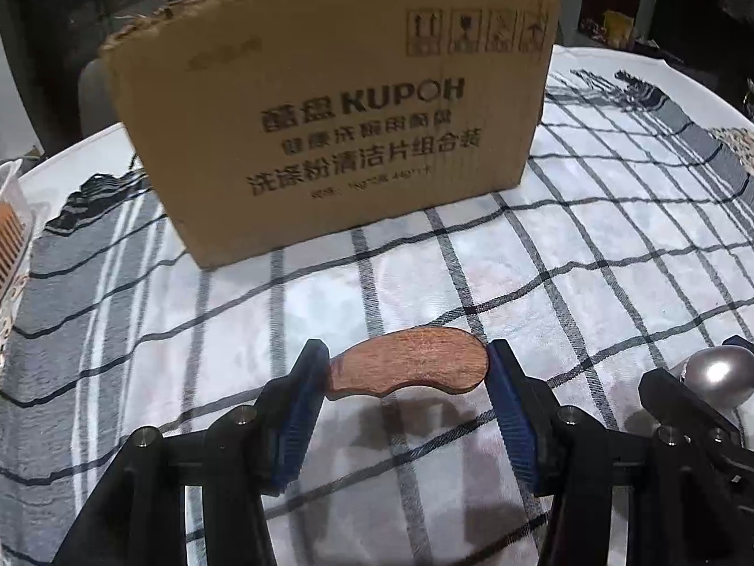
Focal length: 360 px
**Question:** Suppose the picture is shown in a mirror. Does the checked cloth near (636,246) then appear on the right?
**Answer:** no

**Question:** If the arm's fingers were set just wide enough for the cardboard box near (295,105), would they be too narrow for the brown comb near (446,359)?
**Answer:** no

